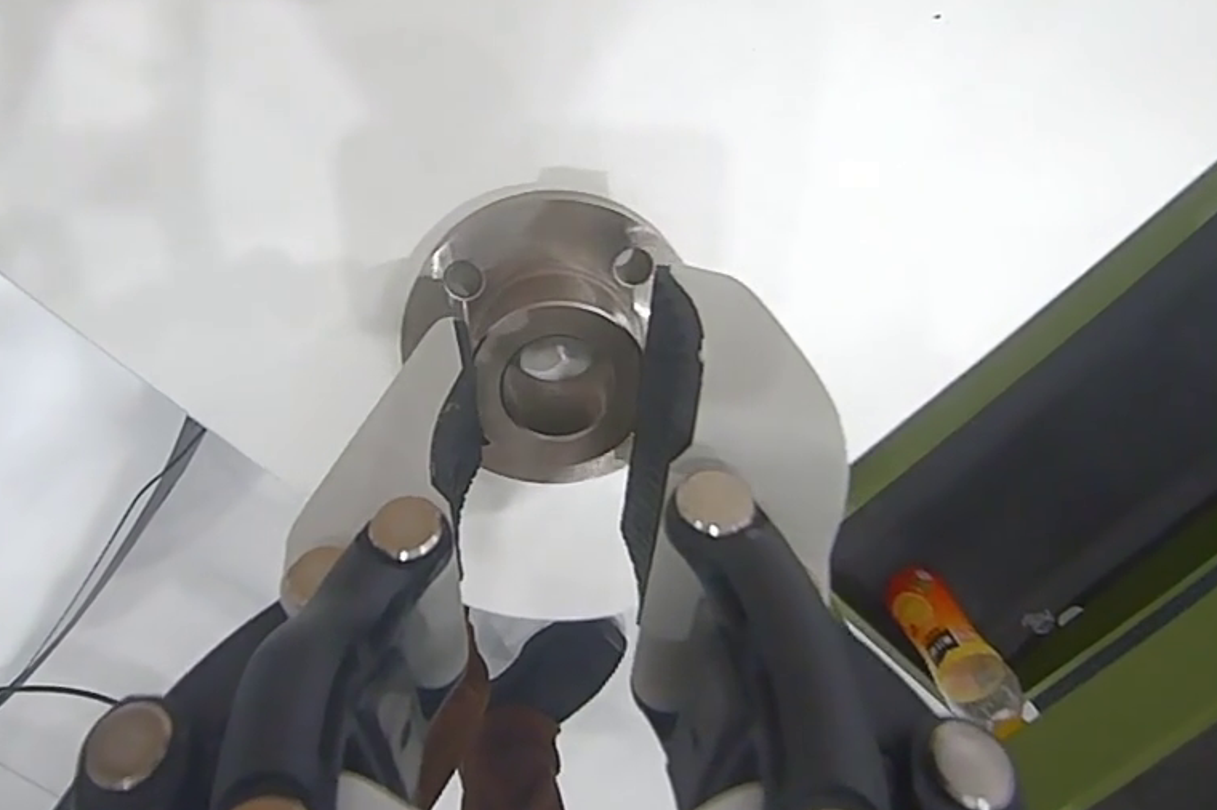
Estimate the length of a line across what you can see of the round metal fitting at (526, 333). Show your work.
Actual size ~ 4.9 cm
Endpoints: (494, 471), (561, 190)
Size in pixels = sqrt((561 - 494)**2 + (471 - 190)**2) = 289 px
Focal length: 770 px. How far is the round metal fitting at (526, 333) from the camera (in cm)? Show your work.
Distance = focal length * actual size / size in pixels = 770 * 4.9 / 289 = 13.1 cm
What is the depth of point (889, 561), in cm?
76.8
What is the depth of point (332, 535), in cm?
9.0
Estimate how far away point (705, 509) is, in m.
0.084
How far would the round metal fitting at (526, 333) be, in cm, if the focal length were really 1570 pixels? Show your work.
Distance = focal length * actual size / size in pixels = 1570 * 4.9 / 289 = 26.6 cm
